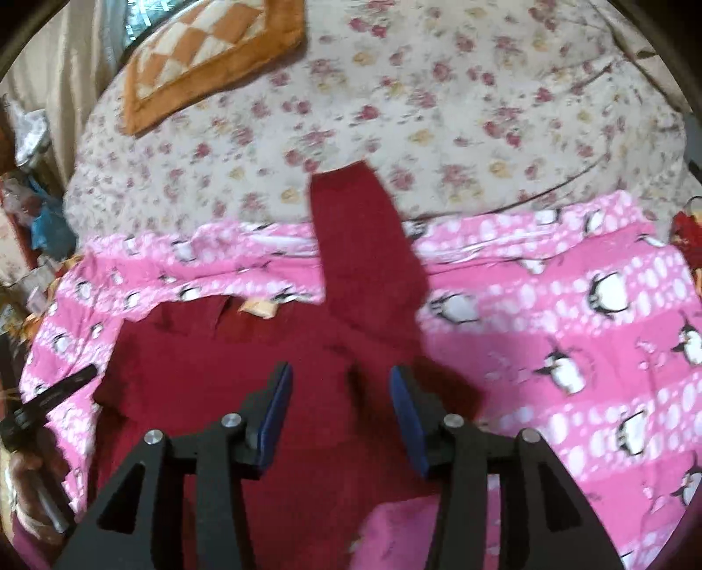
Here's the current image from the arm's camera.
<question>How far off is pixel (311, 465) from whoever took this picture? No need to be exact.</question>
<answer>It's roughly 17 cm from the lens.</answer>
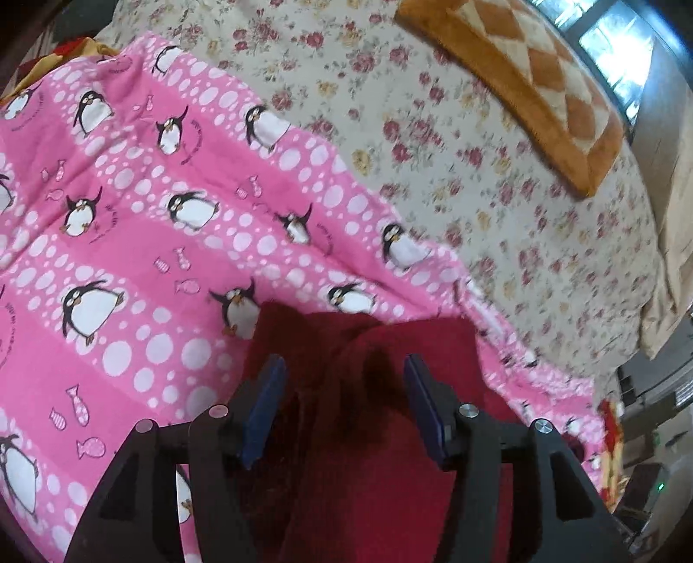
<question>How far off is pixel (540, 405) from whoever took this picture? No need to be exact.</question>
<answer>It's roughly 38 cm from the lens.</answer>
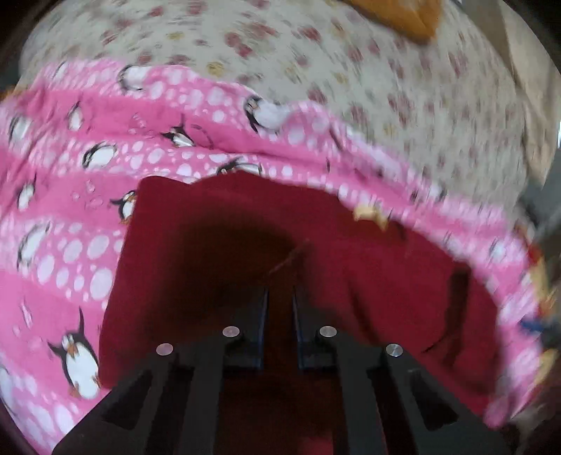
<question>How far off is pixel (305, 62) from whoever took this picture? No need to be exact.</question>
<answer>It's roughly 22 cm from the lens.</answer>
